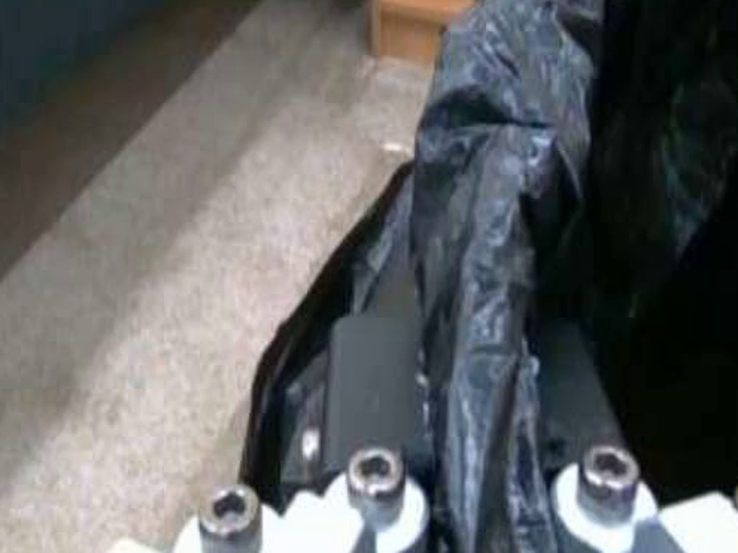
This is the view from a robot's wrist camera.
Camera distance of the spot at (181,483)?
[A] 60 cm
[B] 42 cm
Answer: A
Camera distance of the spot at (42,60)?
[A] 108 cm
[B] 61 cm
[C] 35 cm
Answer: B
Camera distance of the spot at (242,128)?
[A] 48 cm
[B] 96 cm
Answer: B
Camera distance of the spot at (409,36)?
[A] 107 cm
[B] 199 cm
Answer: A
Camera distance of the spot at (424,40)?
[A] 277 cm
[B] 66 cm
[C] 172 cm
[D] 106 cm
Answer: D
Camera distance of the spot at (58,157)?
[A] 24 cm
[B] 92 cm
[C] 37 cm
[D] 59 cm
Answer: B
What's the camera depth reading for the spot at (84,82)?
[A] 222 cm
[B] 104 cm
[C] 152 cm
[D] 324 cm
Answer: B
